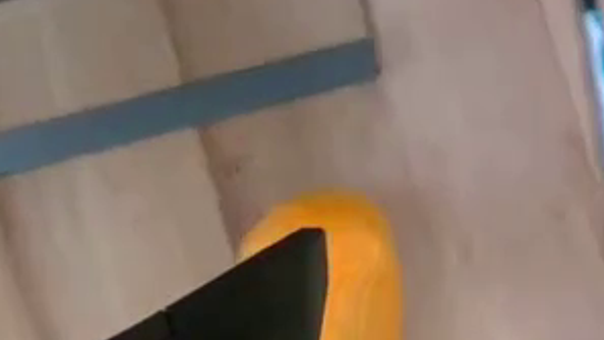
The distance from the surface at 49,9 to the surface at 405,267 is 16.5 cm.
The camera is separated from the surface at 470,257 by 23.9 cm.
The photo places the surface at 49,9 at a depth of 26.8 cm.
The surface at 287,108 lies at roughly 25.2 cm from the camera.
